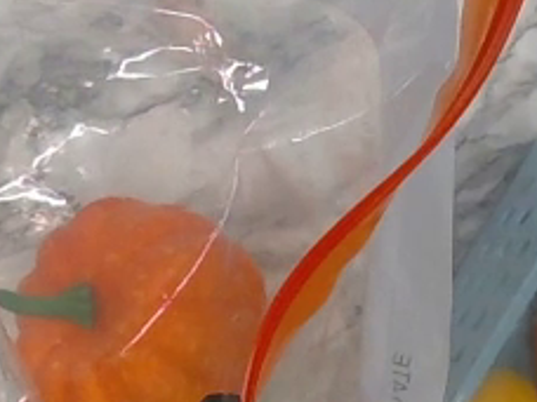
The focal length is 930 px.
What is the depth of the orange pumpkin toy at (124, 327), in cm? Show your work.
Real size ≈ 7.9 cm
Opposite edges: (40, 398), (230, 240)
Apparent size = √((230 - 40)² + (398 - 240)²) = 247 px
Distance = focal length × real size / apparent size = 930 × 7.9 / 247 = 29.7 cm
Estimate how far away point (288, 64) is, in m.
0.354
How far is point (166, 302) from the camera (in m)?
0.281
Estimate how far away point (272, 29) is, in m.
0.352
